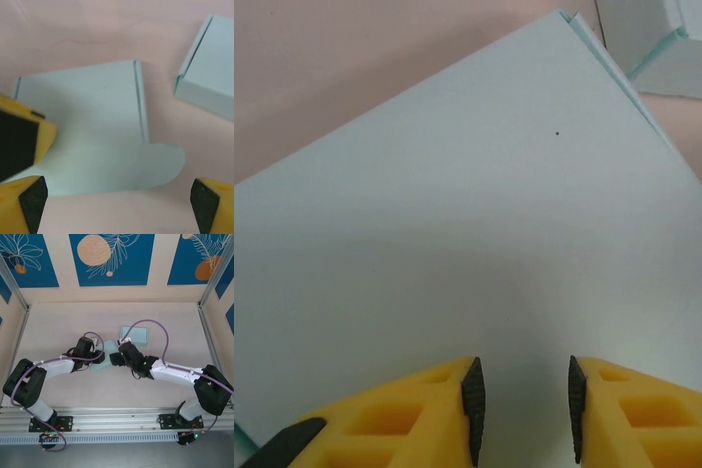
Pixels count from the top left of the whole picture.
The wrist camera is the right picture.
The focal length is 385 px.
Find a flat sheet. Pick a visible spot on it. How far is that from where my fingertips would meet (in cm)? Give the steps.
Where the fingertips would meet: at (523, 376), depth ≈ 9.4 cm
Flat sheet: at (497, 243), depth ≈ 10.7 cm
Ahead = object depth - fingertip depth = 10.7 - 9.4 = 1.3 cm
Right of the fingertips ≈ -0.7 cm
Down from the fingertips ≈ -3.2 cm
Total distance = sqrt(ahead^2 + right^2 + down^2) = sqrt(1.3^2 + (-0.7)^2 + (-3.2)^2) = 3.5 cm
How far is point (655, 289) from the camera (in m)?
0.121
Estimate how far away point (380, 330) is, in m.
0.093
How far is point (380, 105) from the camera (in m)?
0.105
